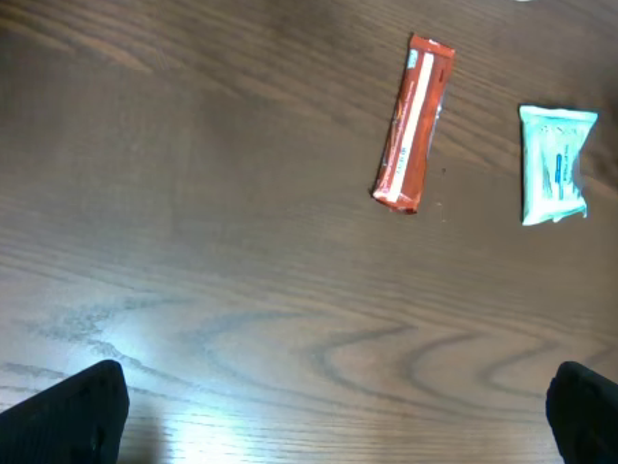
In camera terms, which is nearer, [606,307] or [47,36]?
[47,36]

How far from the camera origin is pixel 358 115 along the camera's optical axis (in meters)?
0.430

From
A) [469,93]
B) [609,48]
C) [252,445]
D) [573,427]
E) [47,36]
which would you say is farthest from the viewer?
[609,48]

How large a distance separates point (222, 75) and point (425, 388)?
36.4 centimetres

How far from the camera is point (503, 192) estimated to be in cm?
47.5

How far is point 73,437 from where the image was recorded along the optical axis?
0.277ft

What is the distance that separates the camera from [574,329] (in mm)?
506

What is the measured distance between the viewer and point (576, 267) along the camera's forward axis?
0.504 meters

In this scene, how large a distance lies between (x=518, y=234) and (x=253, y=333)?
0.306 metres

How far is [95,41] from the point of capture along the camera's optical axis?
370 mm

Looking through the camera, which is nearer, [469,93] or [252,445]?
[252,445]

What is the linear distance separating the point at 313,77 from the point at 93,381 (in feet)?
1.227

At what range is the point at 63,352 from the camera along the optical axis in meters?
0.369

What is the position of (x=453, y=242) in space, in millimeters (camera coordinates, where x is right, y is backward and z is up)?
(152, -460, -11)

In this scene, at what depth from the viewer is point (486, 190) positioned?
0.469 meters

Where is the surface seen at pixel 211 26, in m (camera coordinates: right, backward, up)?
(-0.086, -0.393, 0.180)

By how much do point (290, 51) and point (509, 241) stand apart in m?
0.305

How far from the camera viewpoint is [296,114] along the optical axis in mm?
414

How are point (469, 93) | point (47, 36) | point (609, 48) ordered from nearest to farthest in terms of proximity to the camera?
point (47, 36), point (469, 93), point (609, 48)

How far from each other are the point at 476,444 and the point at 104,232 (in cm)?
43.1

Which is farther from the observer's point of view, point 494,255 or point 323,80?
point 494,255

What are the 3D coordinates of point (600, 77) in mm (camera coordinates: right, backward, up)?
(351, -510, 186)

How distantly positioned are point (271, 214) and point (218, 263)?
0.212 feet
